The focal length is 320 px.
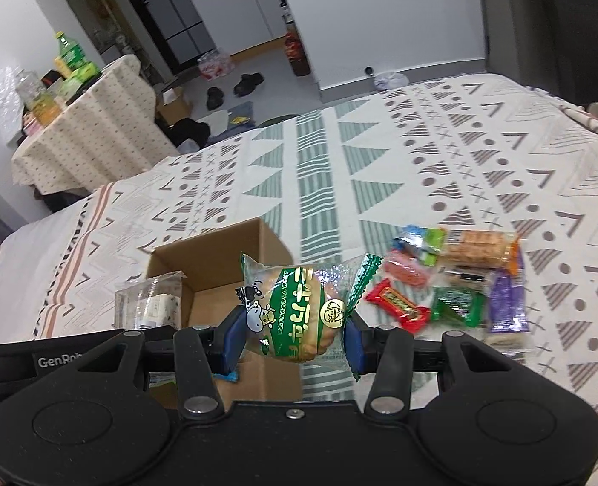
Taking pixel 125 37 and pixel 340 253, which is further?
pixel 125 37

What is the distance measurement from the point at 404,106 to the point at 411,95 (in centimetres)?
4.0

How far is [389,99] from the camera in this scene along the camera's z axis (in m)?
0.558

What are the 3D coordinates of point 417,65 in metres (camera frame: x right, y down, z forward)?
(0.605, -0.894, 1.354)

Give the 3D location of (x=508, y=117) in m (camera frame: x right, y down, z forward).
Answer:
(0.350, -0.206, 0.414)

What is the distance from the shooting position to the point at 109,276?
0.536 metres

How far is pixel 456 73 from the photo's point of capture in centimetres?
133.4

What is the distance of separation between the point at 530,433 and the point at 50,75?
1.977 metres

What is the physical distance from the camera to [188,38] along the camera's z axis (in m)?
2.610

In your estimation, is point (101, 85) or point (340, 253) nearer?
point (340, 253)

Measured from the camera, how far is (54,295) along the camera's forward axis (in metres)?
0.573

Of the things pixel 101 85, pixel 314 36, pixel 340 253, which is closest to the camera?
pixel 340 253

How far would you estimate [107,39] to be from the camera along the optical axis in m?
2.158

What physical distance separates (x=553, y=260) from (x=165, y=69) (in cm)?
358.0

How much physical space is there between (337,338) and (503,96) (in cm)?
56.0

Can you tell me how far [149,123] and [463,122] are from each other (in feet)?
2.998

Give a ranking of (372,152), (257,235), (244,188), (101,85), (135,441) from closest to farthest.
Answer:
1. (135,441)
2. (257,235)
3. (372,152)
4. (244,188)
5. (101,85)

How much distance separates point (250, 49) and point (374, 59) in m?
1.473

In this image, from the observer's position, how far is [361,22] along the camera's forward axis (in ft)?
3.905

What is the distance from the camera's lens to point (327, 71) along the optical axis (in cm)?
141.6

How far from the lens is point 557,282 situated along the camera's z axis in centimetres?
26.1

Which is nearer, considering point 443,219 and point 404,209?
point 443,219

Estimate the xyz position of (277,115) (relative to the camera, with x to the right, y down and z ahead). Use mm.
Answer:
(-111, -682, 1604)
